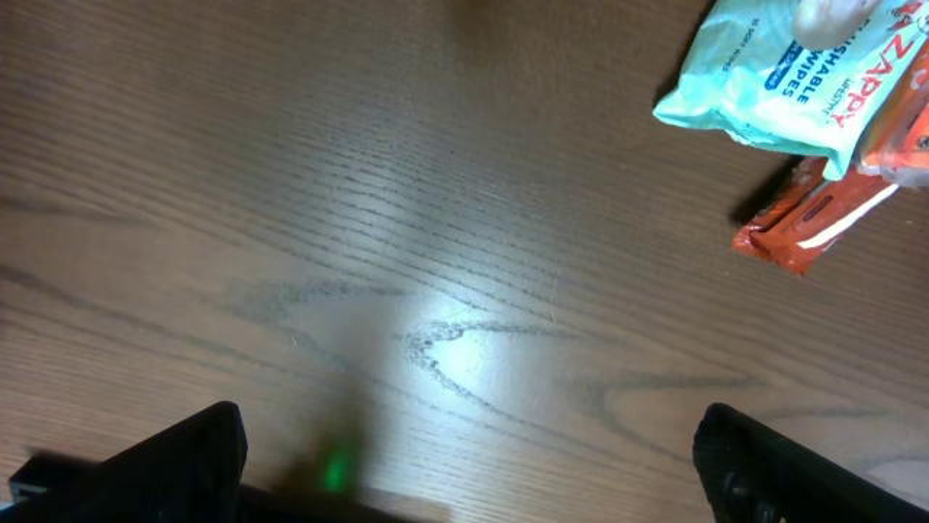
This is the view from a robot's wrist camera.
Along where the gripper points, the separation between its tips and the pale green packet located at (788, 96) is 0.124 meters.
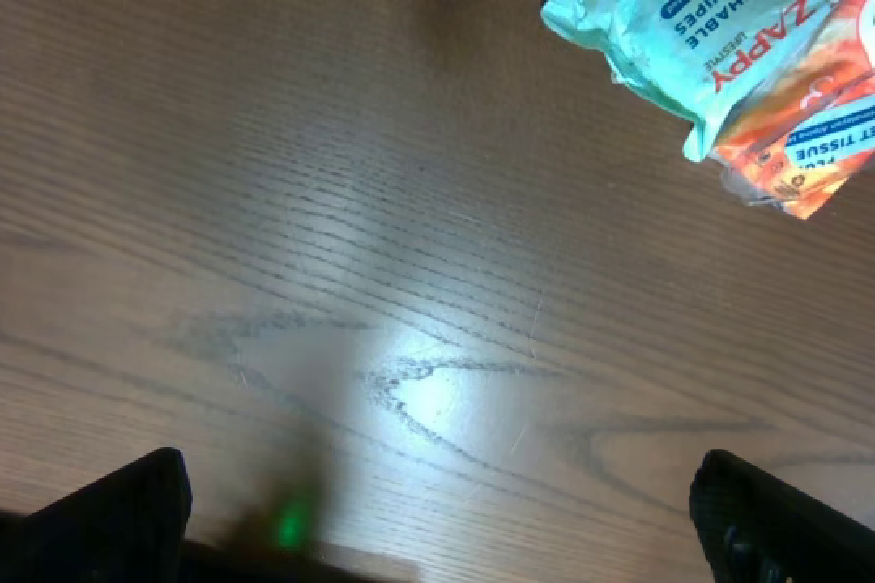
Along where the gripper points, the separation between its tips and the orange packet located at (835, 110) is 0.124 meters.
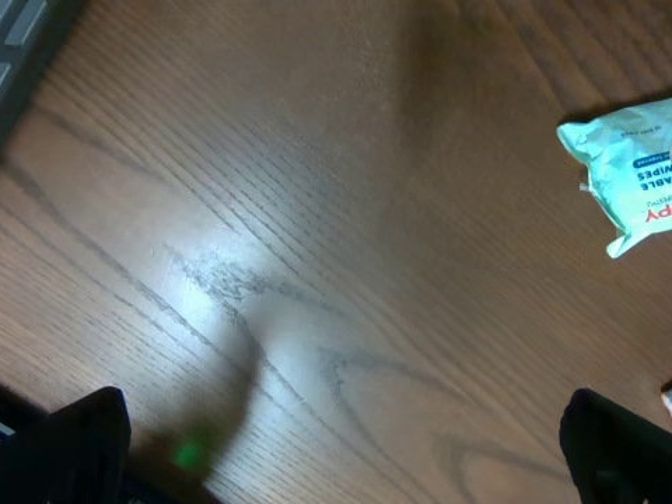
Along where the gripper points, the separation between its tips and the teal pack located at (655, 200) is 0.160 meters.
